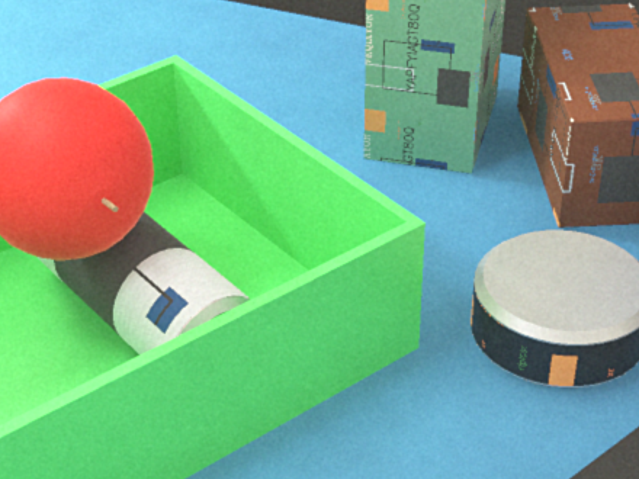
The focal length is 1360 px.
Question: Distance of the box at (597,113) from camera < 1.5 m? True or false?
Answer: true

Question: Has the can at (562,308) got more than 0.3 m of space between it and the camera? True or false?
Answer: true

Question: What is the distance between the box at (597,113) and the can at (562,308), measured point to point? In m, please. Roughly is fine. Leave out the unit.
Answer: 0.12

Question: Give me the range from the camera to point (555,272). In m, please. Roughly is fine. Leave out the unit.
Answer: 0.65

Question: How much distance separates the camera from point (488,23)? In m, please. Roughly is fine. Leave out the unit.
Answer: 0.75

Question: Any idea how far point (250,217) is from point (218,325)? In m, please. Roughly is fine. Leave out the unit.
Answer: 0.18

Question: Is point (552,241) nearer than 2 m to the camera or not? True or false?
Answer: true

